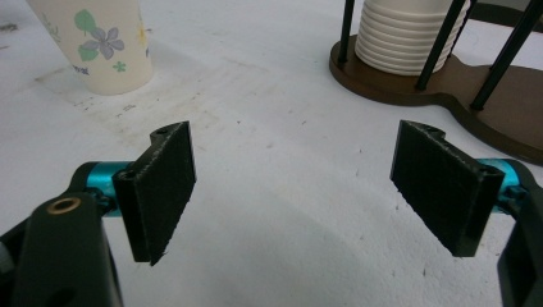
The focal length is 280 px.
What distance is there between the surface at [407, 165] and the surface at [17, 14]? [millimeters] Roughly 458 millimeters
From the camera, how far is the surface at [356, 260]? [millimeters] Roughly 125 millimeters
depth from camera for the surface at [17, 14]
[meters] Roughly 0.334 meters
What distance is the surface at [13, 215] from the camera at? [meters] Roughly 0.136 meters
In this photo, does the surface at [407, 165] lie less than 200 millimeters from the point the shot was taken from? Yes
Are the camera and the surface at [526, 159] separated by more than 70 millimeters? Yes
